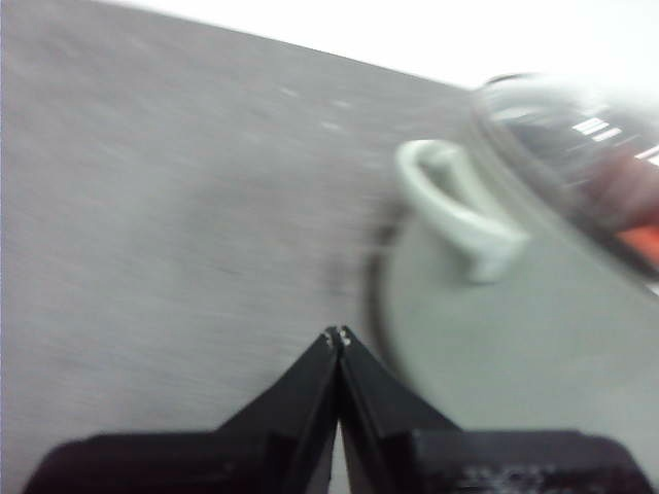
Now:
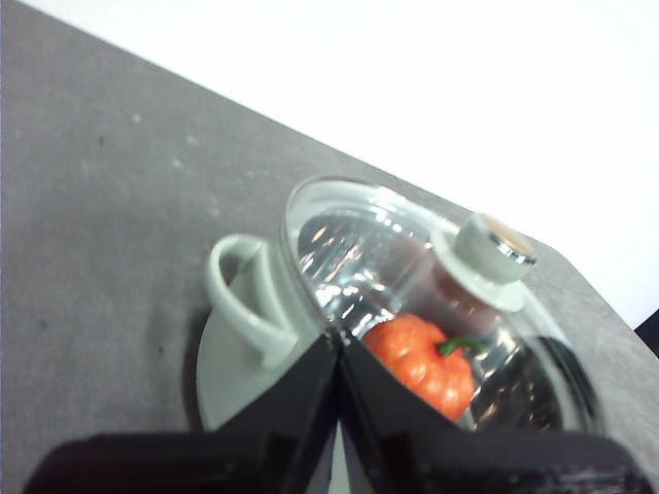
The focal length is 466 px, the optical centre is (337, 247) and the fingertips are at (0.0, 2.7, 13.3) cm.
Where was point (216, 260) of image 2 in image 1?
[410, 164]
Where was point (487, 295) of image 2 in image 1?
out of view
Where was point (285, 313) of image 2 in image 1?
[505, 209]
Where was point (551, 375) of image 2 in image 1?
out of view
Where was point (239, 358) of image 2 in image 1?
[440, 275]
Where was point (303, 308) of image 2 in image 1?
[526, 200]
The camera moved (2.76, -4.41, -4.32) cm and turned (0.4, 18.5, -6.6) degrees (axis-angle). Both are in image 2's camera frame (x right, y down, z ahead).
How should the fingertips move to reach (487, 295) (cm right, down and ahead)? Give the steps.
In image 1: out of view, so can't triangulate
Depth ~ 26.3 cm
Right of the camera = (x - centre x) * depth / focal length = (487 - 337) * 26.3 / 466 = 8.5 cm
Down from the camera = (y - centre y) * depth / focal length = (295 - 247) * 26.3 / 466 = 2.7 cm
From the fingertips = (right, down, depth) - fingertips = (8.5, 2.7, 26.3) - (0.0, 2.7, 13.3) = (8.5, 0.0, 13.0) cm
Between the fingers? no
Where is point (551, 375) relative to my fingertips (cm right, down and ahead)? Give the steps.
In image 1: out of view, so can't triangulate
Depth ~ 33.9 cm
Right of the camera ~ 15.4 cm
Down from the camera ~ 9.2 cm
From the fingertips = (right, down, depth) - fingertips = (15.4, 9.2, 33.9) - (0.0, 2.7, 13.3) = (15.4, 6.5, 20.6) cm
Between the fingers? no
